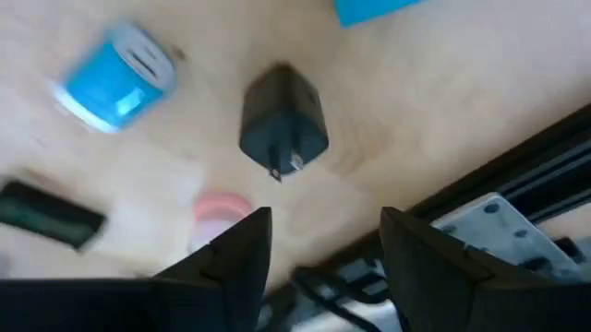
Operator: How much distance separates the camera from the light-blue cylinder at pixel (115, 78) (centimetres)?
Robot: About 11.4 centimetres from the camera.
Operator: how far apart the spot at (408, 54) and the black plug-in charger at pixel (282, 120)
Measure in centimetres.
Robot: roughly 7.2 centimetres
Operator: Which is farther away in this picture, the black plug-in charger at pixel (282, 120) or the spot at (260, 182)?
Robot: I'd go with the spot at (260, 182).
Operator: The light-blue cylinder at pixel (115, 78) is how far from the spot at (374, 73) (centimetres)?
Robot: Roughly 11.3 centimetres in a straight line.
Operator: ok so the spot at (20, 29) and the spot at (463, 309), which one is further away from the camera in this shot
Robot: The farther one is the spot at (20, 29).
